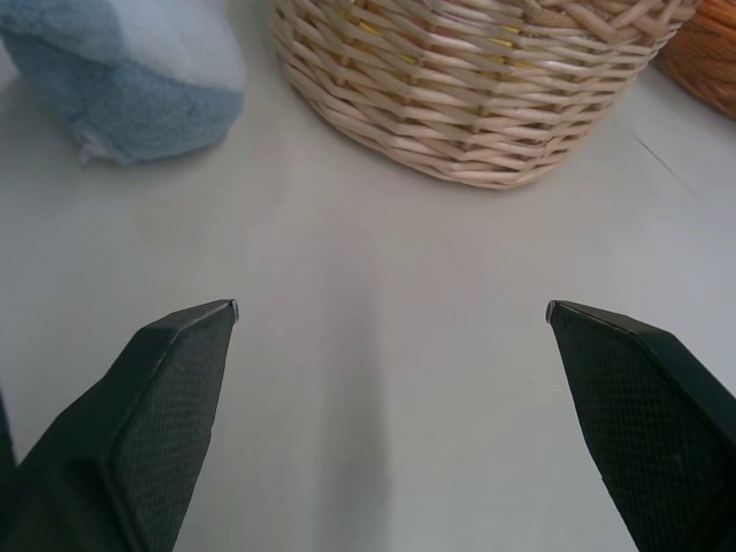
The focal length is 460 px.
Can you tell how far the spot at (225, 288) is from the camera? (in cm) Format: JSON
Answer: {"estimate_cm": 16.6}
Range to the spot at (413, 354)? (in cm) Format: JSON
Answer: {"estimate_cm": 17.4}
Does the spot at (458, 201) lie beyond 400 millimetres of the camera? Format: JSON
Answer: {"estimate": false}
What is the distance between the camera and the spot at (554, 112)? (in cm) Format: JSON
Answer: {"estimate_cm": 20.5}
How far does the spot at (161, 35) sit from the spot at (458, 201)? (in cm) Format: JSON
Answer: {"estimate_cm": 13.9}
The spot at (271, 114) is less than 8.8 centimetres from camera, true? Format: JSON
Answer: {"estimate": false}
